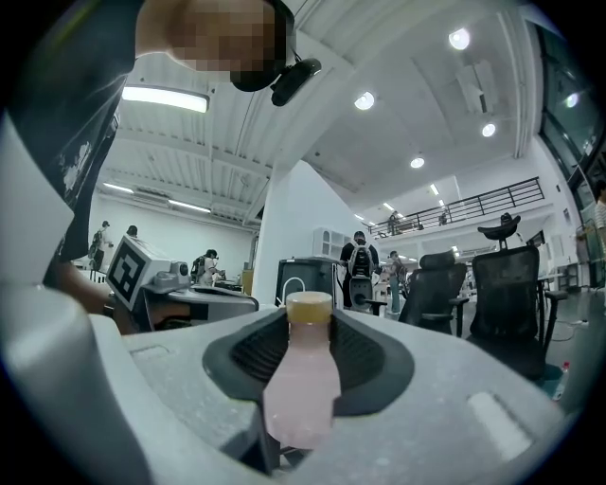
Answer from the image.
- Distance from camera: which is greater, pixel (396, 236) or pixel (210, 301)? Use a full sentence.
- Ranking pixel (396, 236) and pixel (210, 301) by depth, the farther comes out as pixel (396, 236).
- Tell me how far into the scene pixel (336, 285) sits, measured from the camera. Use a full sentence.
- From the look of it, pixel (336, 285) is 5.1 feet from the camera.
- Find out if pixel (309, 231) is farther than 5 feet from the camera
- yes
